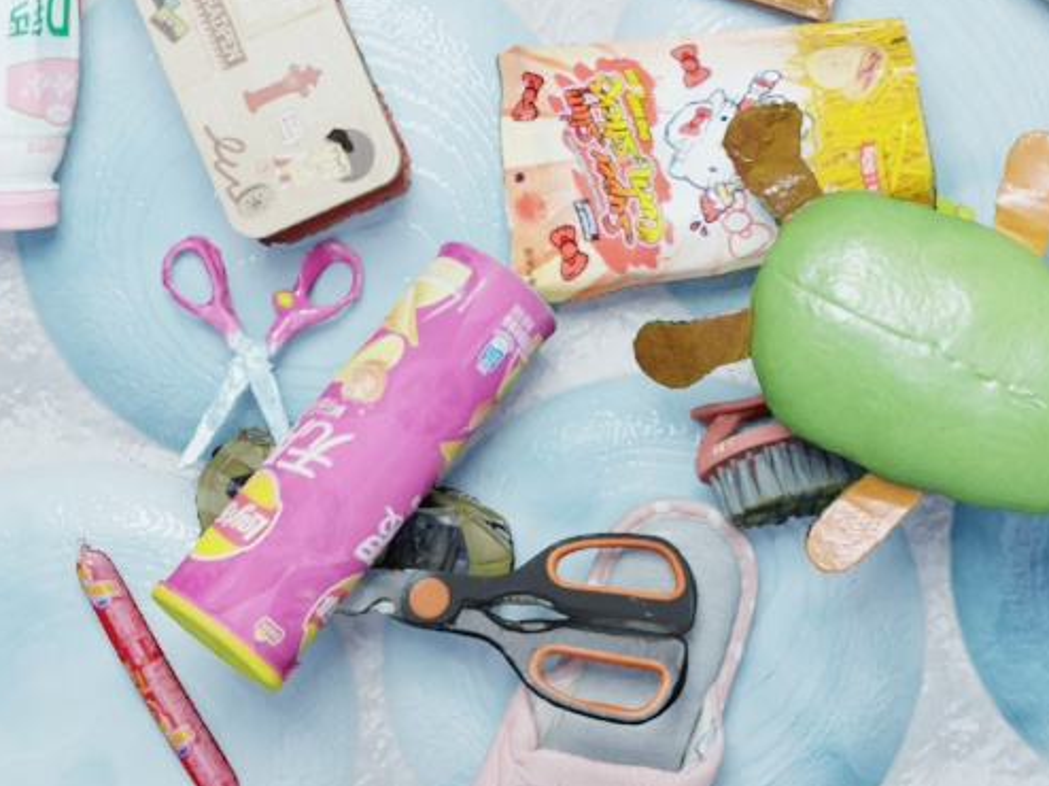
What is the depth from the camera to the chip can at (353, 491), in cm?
89.5
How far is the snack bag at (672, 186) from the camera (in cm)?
94.9
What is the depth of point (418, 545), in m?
0.924
